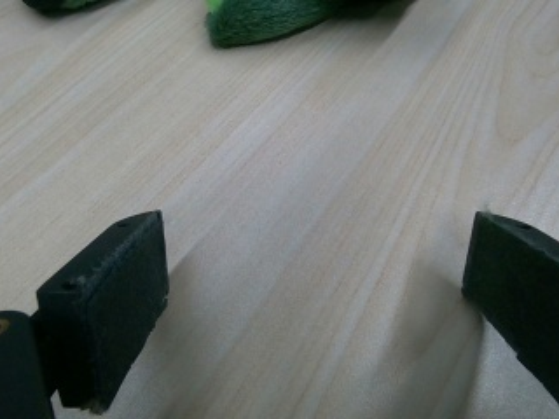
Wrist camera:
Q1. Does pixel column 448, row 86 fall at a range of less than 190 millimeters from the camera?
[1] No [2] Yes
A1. [2] Yes

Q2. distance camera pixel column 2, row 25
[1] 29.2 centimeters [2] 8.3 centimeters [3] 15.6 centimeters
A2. [3] 15.6 centimeters

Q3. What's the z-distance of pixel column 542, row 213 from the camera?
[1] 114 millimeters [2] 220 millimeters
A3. [1] 114 millimeters

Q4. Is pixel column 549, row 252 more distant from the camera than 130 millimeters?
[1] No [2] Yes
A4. [1] No

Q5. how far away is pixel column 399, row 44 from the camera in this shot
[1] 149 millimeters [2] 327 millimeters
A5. [1] 149 millimeters

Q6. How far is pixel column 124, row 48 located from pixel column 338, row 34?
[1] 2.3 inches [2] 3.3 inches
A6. [2] 3.3 inches

